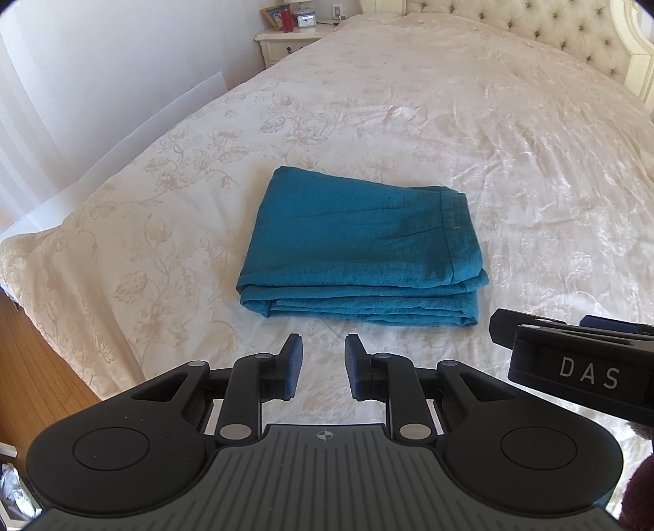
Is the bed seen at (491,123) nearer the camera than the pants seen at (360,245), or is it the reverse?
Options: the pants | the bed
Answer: the pants
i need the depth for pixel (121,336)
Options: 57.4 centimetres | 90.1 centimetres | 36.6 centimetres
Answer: 36.6 centimetres
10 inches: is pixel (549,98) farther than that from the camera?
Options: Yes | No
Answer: Yes
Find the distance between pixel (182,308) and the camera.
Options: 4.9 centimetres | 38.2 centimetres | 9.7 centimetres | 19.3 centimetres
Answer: 38.2 centimetres
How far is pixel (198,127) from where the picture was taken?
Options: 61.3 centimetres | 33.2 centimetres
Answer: 61.3 centimetres
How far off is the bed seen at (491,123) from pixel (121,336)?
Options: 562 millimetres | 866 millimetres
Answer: 866 millimetres
